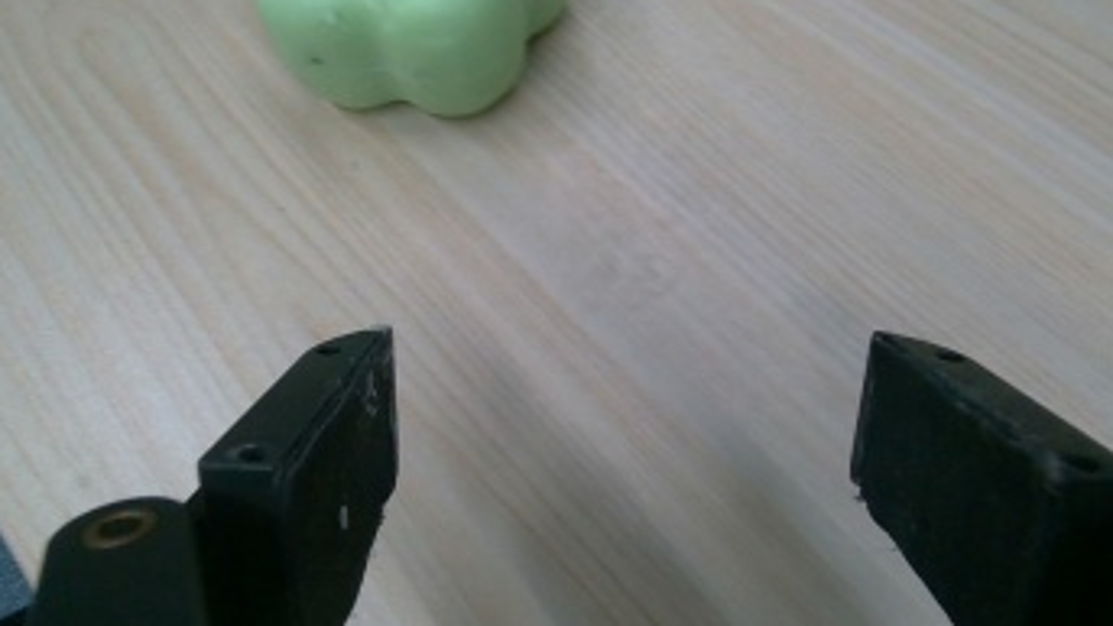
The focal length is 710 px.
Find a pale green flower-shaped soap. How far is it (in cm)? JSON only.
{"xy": [403, 11], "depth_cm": 12.5}
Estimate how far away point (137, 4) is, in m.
0.17
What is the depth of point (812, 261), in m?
0.14
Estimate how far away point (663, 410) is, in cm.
13.3
